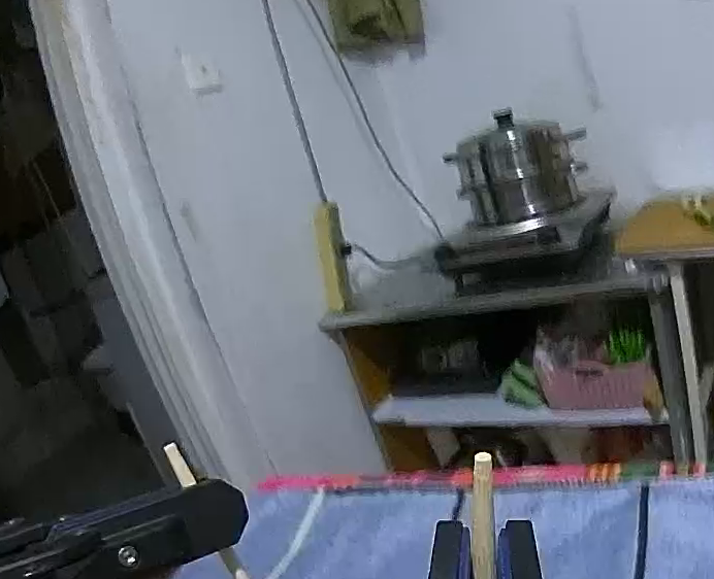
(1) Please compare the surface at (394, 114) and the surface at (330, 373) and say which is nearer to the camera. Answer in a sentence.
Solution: I'd say the surface at (330, 373).
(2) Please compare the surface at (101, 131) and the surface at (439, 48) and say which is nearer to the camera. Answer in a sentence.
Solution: I'd say the surface at (101, 131).
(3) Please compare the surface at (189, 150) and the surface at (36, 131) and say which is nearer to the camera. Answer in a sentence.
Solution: I'd say the surface at (189, 150).
